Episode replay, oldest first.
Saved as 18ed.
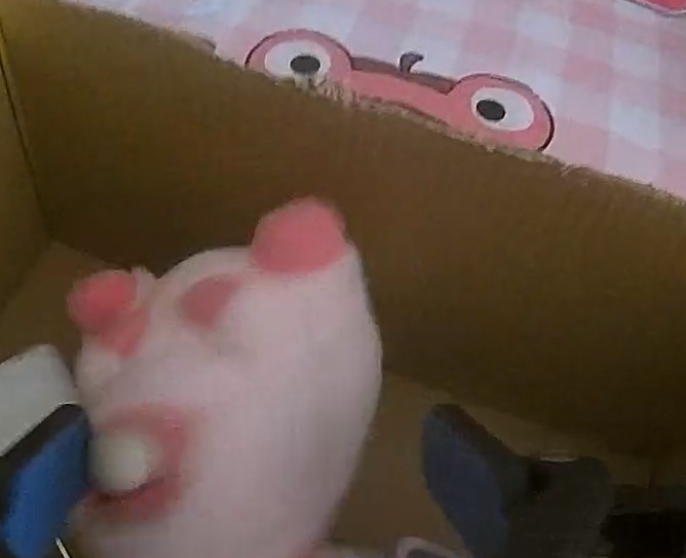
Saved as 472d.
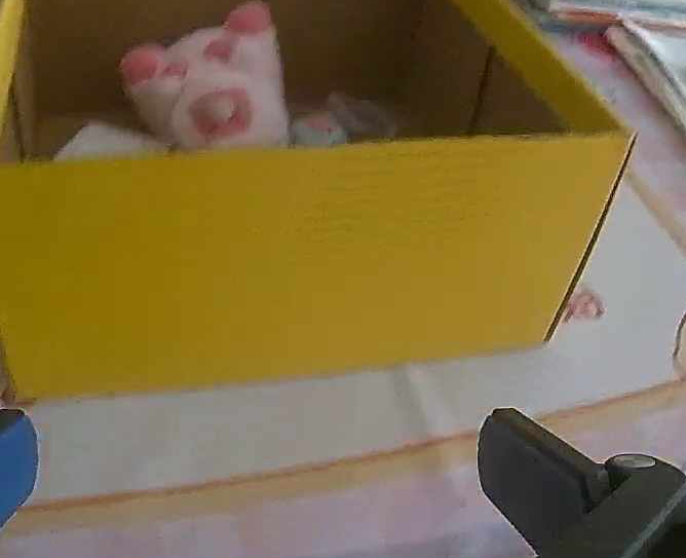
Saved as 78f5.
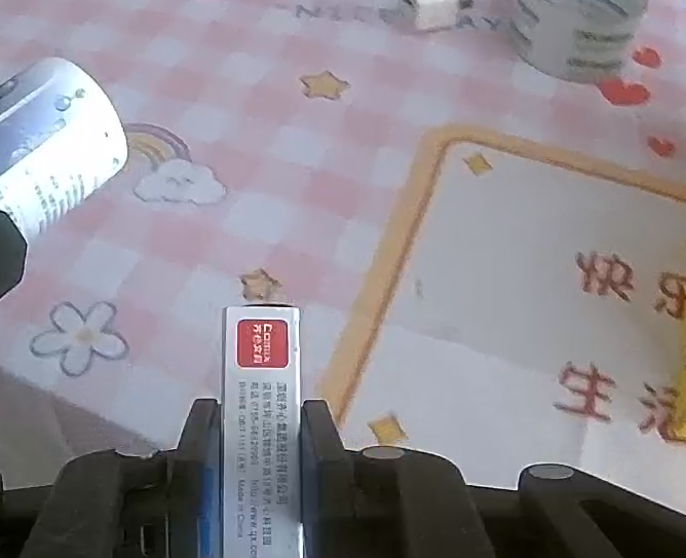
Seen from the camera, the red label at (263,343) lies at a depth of 13 centimeters.
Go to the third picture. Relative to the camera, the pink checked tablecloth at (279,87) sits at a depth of 41 centimeters.
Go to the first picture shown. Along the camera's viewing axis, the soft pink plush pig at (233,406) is 12 centimeters out.
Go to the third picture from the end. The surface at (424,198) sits 18 centimeters from the camera.
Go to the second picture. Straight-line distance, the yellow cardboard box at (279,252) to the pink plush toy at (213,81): 13 centimeters.
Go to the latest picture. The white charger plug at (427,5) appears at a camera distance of 44 centimeters.
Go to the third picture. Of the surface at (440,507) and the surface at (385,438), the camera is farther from the surface at (385,438).
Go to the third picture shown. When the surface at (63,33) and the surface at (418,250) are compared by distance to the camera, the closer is the surface at (418,250).
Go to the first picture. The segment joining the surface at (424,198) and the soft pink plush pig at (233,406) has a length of 9 centimeters.
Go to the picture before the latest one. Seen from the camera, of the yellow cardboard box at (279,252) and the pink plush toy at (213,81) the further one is the pink plush toy.
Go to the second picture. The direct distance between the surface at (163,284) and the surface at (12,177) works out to 7 centimeters.
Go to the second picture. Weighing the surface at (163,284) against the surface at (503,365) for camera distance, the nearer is the surface at (163,284).
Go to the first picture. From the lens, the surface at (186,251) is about 24 centimeters away.
